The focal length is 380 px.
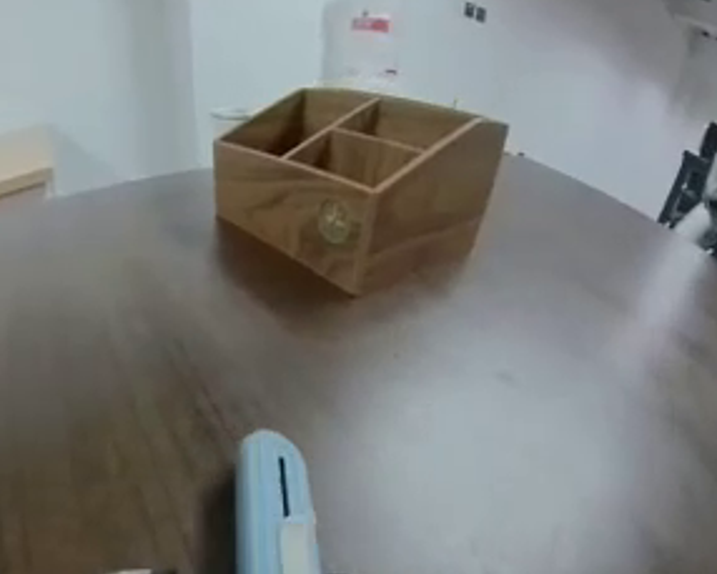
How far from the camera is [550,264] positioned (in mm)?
380

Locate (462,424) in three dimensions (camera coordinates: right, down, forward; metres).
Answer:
(0.052, 0.063, 0.177)

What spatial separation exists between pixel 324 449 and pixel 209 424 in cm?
5.2

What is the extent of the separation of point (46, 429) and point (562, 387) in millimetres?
278

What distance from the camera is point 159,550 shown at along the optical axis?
94mm

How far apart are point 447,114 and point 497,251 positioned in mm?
132

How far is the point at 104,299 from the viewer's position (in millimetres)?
211

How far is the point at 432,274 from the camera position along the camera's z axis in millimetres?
301

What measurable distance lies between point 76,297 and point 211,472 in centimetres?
17.2

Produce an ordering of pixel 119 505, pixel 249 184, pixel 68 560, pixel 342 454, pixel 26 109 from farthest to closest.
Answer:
1. pixel 26 109
2. pixel 249 184
3. pixel 342 454
4. pixel 119 505
5. pixel 68 560

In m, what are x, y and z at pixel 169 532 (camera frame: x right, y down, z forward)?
(-0.063, 0.085, 0.101)

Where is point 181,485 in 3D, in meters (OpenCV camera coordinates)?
(-0.065, 0.074, 0.118)

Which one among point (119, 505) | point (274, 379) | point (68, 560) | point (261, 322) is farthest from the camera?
point (261, 322)

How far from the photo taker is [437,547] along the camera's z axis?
0.12 metres

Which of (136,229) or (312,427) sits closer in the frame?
(312,427)

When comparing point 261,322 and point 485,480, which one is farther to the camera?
point 261,322

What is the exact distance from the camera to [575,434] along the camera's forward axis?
18.8 cm

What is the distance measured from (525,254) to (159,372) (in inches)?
13.70

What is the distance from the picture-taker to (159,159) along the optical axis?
1.53m

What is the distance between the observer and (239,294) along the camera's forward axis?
0.24m

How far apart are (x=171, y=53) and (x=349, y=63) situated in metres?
0.76

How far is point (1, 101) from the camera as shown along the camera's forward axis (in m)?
1.00

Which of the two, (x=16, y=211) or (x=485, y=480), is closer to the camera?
(x=485, y=480)
